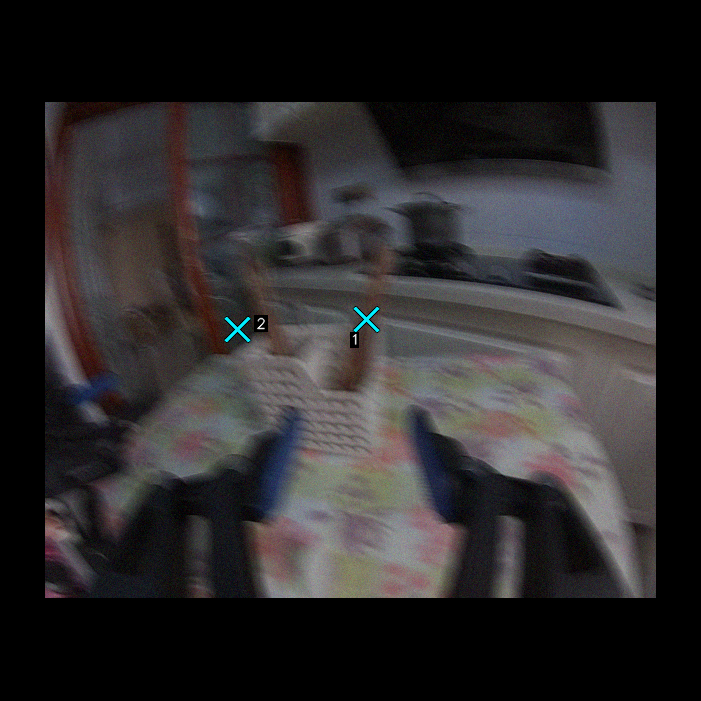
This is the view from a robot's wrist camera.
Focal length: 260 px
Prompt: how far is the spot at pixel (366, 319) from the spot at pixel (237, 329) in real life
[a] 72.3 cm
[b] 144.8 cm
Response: b

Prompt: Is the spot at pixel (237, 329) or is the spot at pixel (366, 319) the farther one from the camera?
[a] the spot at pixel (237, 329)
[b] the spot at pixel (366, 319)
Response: a

